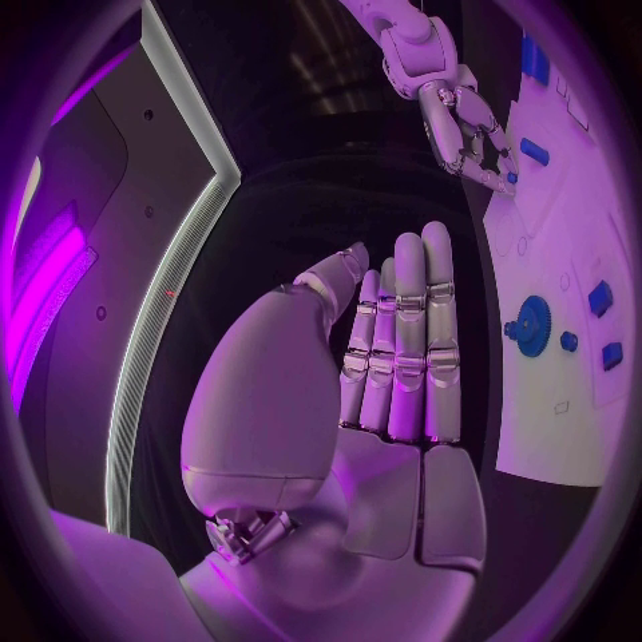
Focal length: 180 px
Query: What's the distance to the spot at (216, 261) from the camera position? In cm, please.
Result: 106.5
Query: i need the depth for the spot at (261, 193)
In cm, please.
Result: 113.8
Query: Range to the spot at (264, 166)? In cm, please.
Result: 132.8
